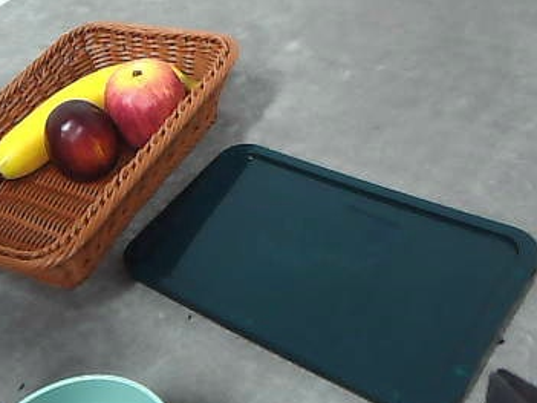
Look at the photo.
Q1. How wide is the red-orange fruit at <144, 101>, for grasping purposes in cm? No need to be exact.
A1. 7

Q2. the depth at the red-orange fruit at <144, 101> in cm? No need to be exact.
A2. 57

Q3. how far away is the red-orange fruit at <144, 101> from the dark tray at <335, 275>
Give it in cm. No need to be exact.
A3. 22

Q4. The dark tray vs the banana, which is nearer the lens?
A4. dark tray

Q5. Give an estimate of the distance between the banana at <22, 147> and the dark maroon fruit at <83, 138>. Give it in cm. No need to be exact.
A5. 6

